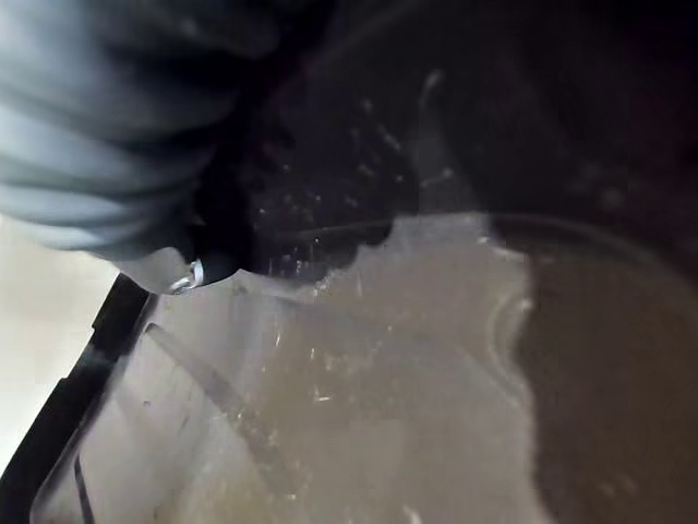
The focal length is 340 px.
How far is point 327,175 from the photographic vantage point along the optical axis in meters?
0.07

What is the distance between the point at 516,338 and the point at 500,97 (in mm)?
36

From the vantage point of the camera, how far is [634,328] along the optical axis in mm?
45

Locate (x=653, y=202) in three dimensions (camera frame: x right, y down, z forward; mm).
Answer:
(42, -10, 45)

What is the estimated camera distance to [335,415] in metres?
0.07

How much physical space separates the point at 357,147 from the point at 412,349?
39mm

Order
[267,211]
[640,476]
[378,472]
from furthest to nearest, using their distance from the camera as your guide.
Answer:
1. [267,211]
2. [378,472]
3. [640,476]

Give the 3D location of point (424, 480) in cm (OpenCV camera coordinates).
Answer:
(1.5, 3.3, 5.6)

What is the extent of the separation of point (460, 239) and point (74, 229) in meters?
0.07

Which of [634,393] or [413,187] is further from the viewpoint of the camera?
[413,187]

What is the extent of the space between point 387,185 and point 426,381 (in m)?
0.04

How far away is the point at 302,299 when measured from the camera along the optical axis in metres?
0.09

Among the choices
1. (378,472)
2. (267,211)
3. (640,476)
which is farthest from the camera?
(267,211)

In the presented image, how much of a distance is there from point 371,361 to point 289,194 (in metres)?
0.04

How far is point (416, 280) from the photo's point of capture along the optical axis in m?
0.07

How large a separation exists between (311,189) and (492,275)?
0.04m

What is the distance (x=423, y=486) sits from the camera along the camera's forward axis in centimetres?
5.6

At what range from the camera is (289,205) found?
7.9 centimetres

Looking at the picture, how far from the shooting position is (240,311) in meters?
0.10

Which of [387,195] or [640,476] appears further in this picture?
[387,195]

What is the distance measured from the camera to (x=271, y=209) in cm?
8.2

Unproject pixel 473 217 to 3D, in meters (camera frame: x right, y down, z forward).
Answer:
(0.026, -0.011, 0.062)

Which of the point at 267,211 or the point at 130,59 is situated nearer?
the point at 130,59
